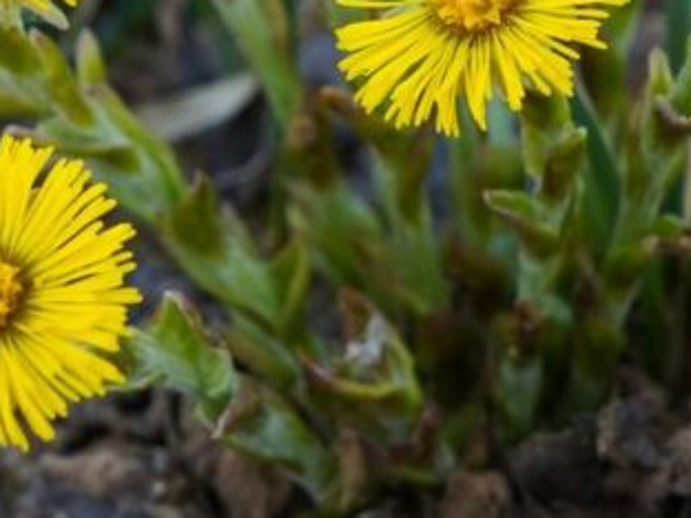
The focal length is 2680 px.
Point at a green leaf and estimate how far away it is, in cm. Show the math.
Position in the image: (182, 357)
Endpoints: (149, 324), (227, 406)
Size in the image = √((227 - 149)² + (406 - 324)²) = 113 px
Actual size ≈ 1.2 cm
Depth = focal length × actual size / size in the image = 2680 × 1.2 / 113 = 28.5 cm
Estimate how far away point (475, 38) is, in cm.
24.9
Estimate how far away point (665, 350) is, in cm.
30.6
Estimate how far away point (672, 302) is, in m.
0.306
